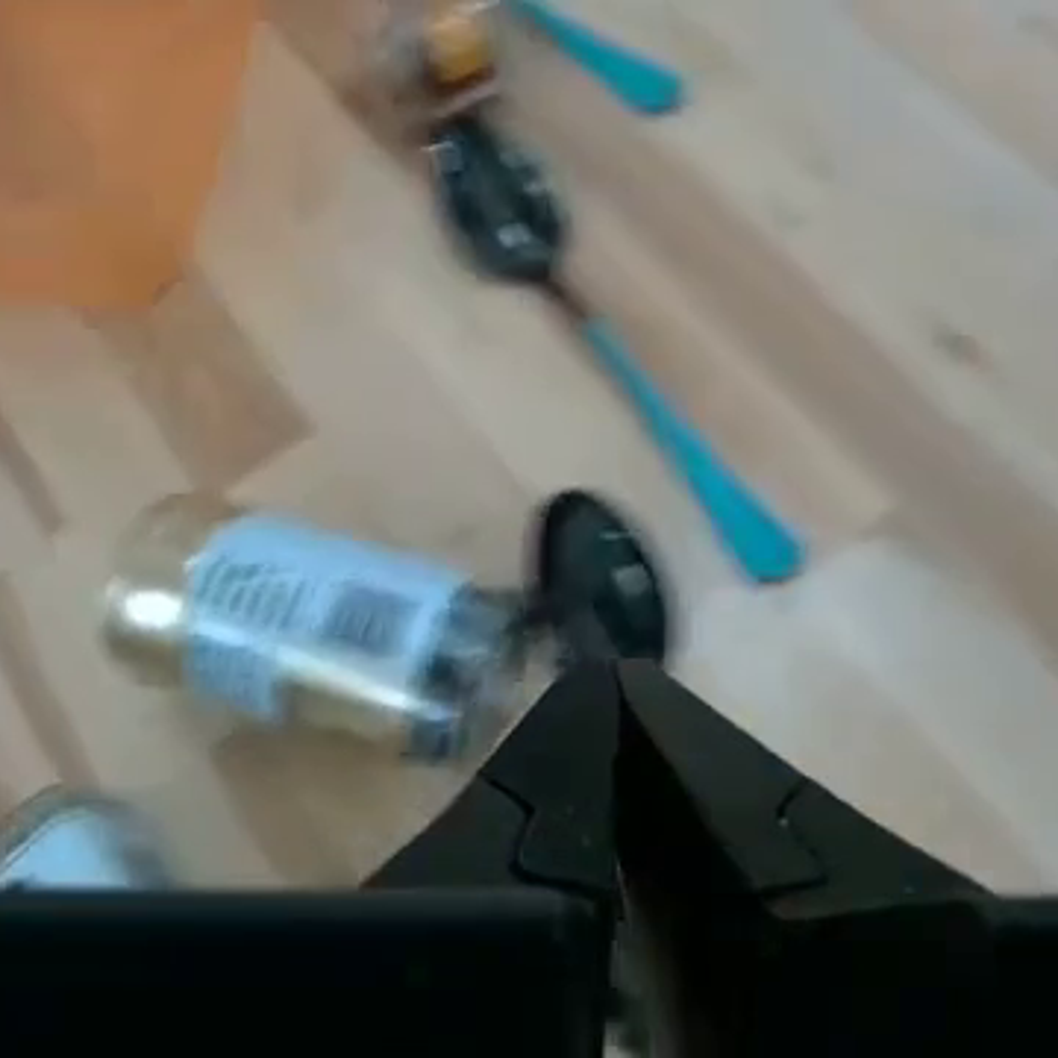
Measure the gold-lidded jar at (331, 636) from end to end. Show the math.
Actual size ≈ 11.6 cm
Endpoints: (117, 573), (511, 690)
Size in pixels = sqrt((511 - 117)^2 + (690 - 573)^2) = 411 px
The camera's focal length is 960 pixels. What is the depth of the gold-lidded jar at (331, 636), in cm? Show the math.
Distance from the camera = focal length * actual size / size in pixels = 960 * 11.6 / 411 = 27.1 cm
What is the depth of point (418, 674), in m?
0.25
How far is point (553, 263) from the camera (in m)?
0.35
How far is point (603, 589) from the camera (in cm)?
28.5
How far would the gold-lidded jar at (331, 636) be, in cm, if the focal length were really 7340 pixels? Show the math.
Distance from the camera = focal length * actual size / size in pixels = 7340 * 11.6 / 411 = 207.2 cm
